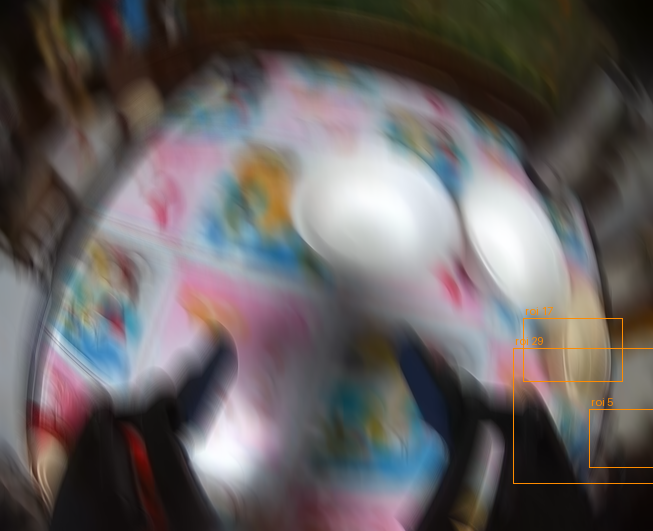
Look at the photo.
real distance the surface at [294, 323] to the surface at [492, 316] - 185 mm.
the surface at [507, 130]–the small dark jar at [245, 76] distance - 492 mm.
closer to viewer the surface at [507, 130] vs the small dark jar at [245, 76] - The small dark jar at [245, 76].
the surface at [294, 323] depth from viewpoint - 184 mm.
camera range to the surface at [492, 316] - 192 mm.
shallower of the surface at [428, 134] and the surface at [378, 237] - The surface at [378, 237].
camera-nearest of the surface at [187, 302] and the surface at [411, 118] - The surface at [187, 302].
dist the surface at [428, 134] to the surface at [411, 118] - 38 mm.
